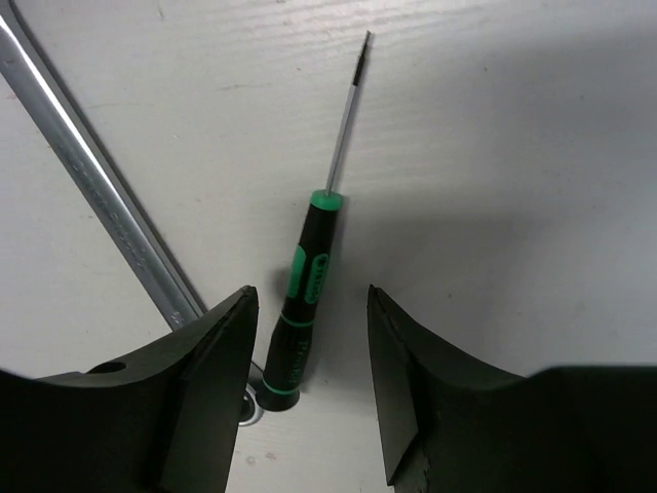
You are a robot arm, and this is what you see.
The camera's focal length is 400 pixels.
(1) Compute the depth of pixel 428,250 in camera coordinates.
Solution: Roughly 5.4 inches
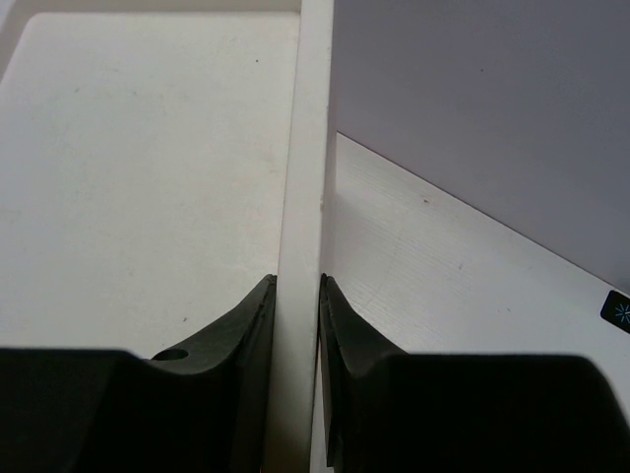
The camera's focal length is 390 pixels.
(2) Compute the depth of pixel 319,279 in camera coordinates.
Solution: Roughly 5.0 inches
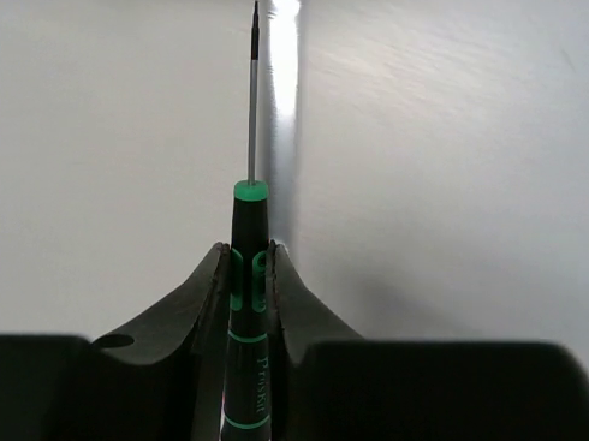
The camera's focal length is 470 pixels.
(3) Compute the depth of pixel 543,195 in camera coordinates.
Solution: Roughly 8.9 inches
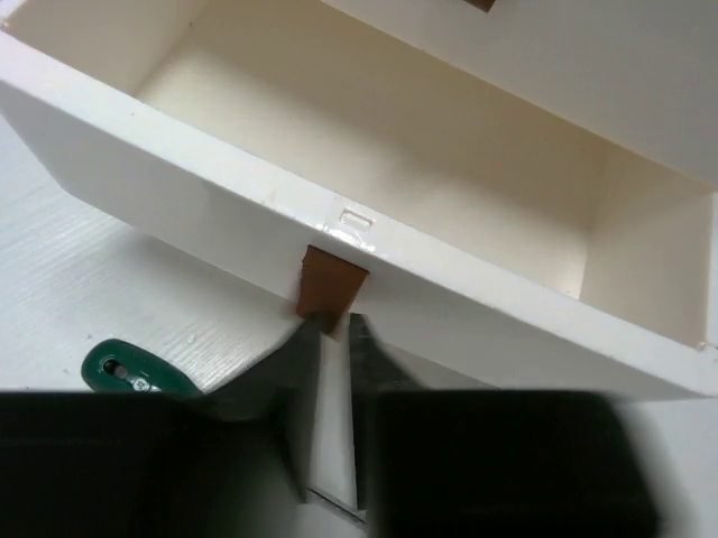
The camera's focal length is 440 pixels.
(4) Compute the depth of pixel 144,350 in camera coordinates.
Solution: Roughly 8.8 inches
